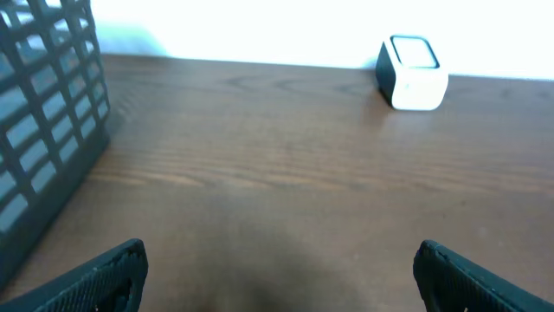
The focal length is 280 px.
nearest to cam (the spot at pixel (355, 56)|the spot at pixel (63, 20)) = the spot at pixel (63, 20)
farther item, the spot at pixel (306, 86) vs the spot at pixel (2, 168) = the spot at pixel (306, 86)
deeper of the spot at pixel (355, 67) and the spot at pixel (445, 148) = the spot at pixel (355, 67)
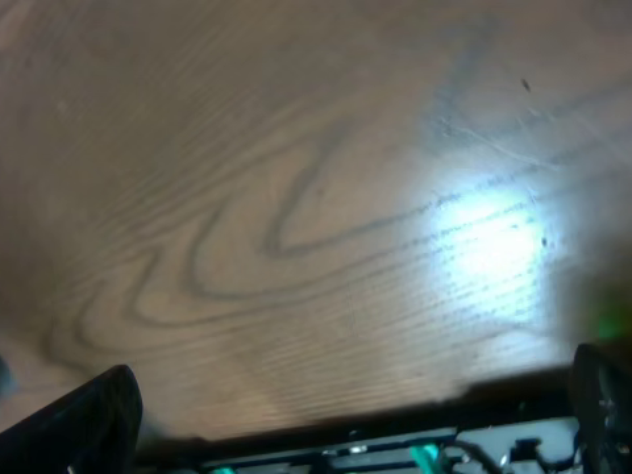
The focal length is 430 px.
nearest to cam (the spot at pixel (132, 435)|the spot at pixel (182, 404)) = the spot at pixel (132, 435)
deeper of the spot at pixel (282, 177) and the spot at pixel (1, 228) = the spot at pixel (1, 228)
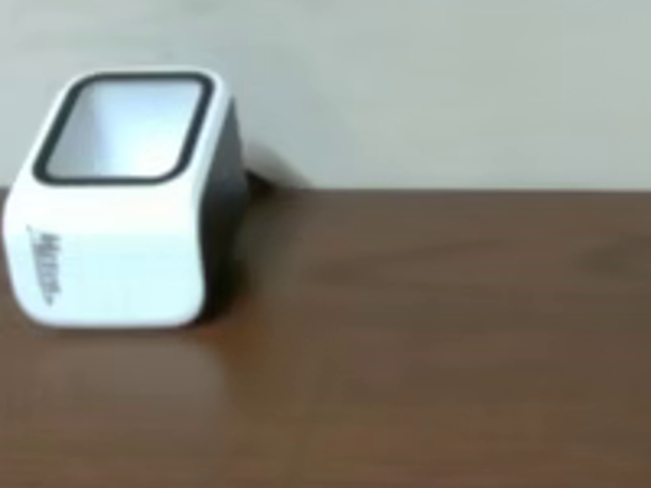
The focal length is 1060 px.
nearest to cam (the spot at pixel (96, 392)|the spot at pixel (388, 34)) = the spot at pixel (96, 392)
deeper of the spot at pixel (92, 167) and the spot at pixel (252, 125) = the spot at pixel (252, 125)
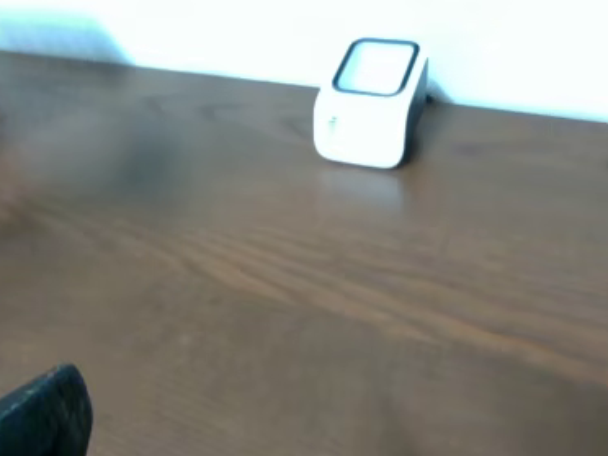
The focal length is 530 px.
nearest to cam (the spot at pixel (159, 298)|the spot at pixel (154, 5)) = the spot at pixel (159, 298)
deeper of the spot at pixel (285, 370) and the spot at pixel (407, 175) = the spot at pixel (407, 175)
